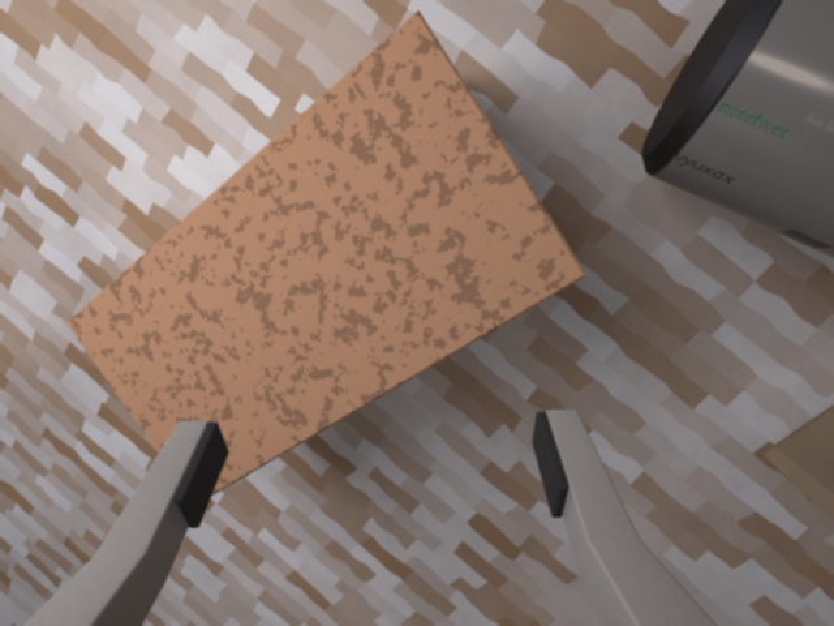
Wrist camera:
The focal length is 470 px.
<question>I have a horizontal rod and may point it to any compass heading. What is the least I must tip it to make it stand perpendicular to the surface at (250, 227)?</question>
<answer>Roughly 90 degrees</answer>
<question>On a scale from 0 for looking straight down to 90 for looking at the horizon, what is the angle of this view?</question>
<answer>Roughly 19 degrees</answer>
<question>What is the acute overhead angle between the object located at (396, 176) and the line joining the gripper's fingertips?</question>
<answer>Roughly 32 degrees</answer>
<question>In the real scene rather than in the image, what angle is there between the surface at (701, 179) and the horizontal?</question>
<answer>Roughly 68 degrees</answer>
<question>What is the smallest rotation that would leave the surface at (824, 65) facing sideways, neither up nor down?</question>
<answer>Roughly 86 degrees</answer>
